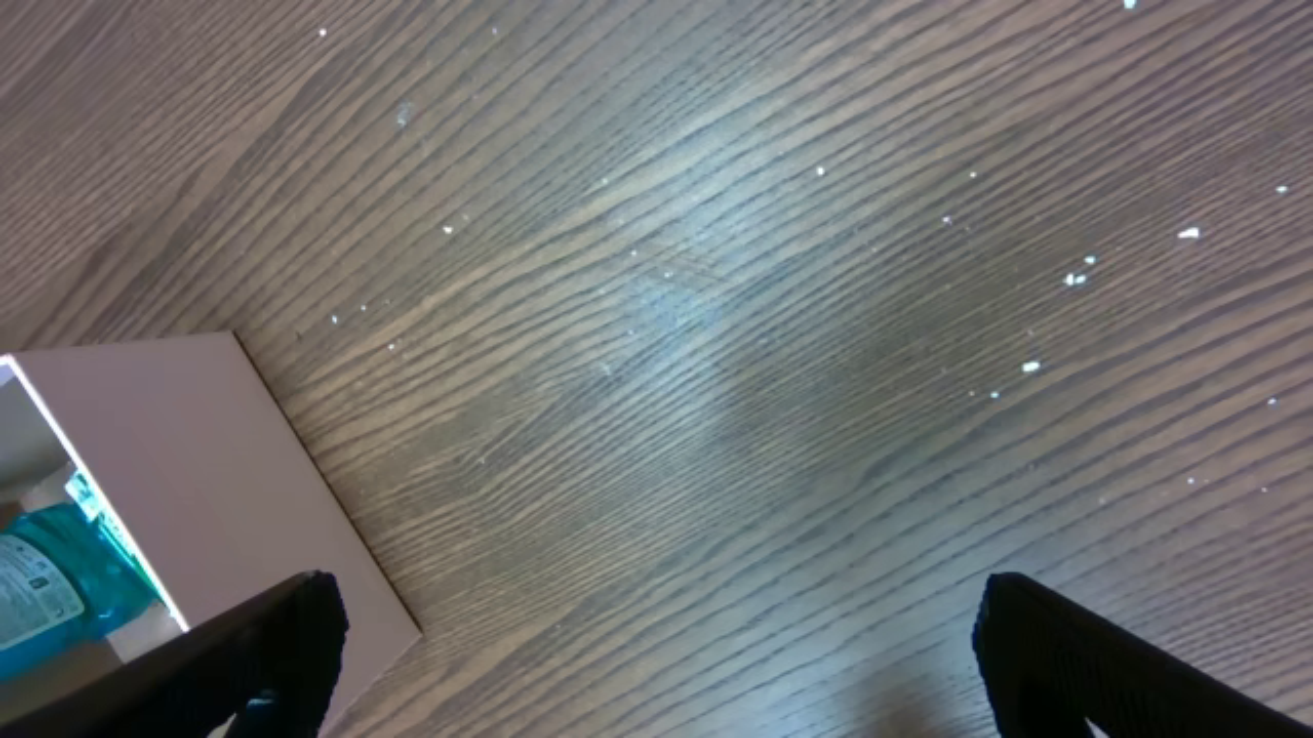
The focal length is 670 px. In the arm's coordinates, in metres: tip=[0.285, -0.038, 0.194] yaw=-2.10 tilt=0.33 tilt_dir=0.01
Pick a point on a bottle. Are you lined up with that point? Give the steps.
Bottle: at (62, 575)
Where the gripper would land: (733, 381)
Error right in the picture ≈ -0.327 m
Error up in the picture ≈ -0.106 m
Picture right, in the arm's axes = (cos(yaw), sin(yaw)) = (cos(-2.10), sin(-2.10)) = (-0.505, -0.863)
Picture up, in the arm's axes = (-sin(yaw), cos(yaw)) = (0.863, -0.505)
Move = error right × picture right + error up × picture up = -0.327 × (-0.505, -0.863) + (-0.106) × (0.863, -0.505) = (0.074, 0.336) m
New position = tip + move = (0.285, -0.038) + (0.074, 0.336) = (0.359, 0.298) m
Distance to move = √(0.074² + 0.336²) = 0.344 m
Lined up (within 0.02 m)? 0.344 ≥ 0.02, so no
